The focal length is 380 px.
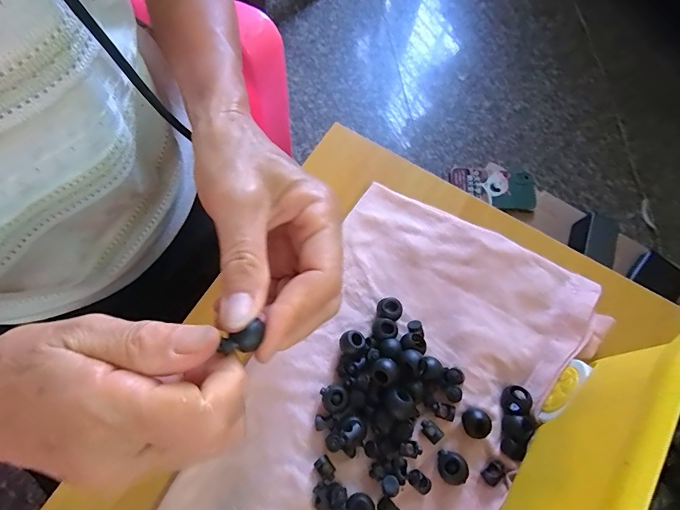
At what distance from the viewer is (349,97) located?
100.1cm

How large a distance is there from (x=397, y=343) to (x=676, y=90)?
51.61 inches

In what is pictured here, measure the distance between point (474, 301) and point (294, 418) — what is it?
0.437ft

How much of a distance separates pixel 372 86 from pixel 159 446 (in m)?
1.036

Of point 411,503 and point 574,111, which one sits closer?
point 411,503

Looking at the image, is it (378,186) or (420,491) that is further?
(378,186)

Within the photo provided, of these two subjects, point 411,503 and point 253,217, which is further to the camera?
point 411,503

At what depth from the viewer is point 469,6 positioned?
1186 mm

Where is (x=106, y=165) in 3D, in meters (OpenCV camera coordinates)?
(-0.150, -0.057, 0.239)

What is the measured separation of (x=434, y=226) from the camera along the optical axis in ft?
0.881

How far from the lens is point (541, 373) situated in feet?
0.763

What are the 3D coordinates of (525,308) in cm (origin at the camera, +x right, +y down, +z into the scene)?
(11.7, 3.4, 25.1)

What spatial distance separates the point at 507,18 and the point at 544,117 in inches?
14.72

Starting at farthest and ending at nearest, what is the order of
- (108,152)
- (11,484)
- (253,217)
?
(11,484), (108,152), (253,217)

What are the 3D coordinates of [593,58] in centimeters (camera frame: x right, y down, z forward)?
(75.0, -58.2, 118.4)

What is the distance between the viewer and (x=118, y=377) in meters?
0.138

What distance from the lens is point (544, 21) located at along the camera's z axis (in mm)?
1270

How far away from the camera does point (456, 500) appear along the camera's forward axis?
0.699 feet

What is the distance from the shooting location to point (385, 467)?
0.212 metres

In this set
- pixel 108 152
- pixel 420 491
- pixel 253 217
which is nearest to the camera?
pixel 253 217

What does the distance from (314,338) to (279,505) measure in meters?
0.091

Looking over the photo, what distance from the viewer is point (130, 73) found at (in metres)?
0.213

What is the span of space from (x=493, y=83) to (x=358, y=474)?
1.122 m
